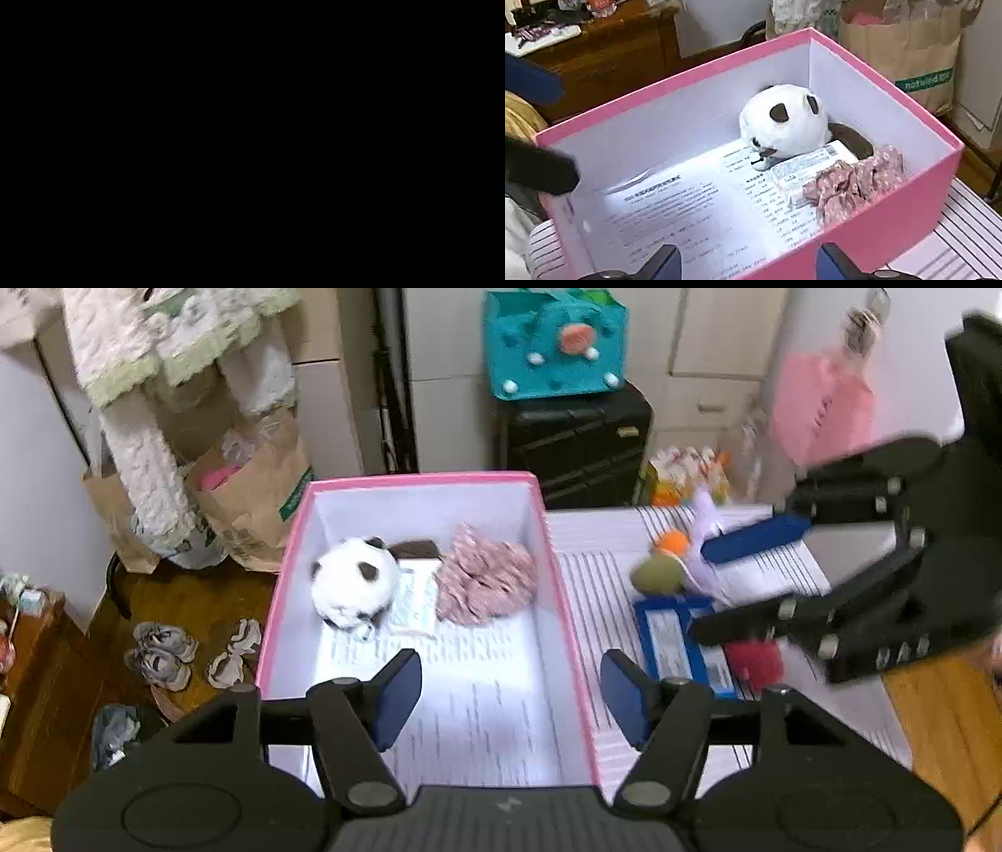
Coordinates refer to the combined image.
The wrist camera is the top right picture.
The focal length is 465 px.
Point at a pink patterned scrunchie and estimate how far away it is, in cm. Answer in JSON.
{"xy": [853, 184], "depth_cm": 38.2}
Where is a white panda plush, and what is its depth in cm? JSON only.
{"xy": [782, 119], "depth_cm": 40.0}
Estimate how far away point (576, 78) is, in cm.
103.6
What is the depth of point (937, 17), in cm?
101.2
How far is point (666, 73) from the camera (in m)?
1.150
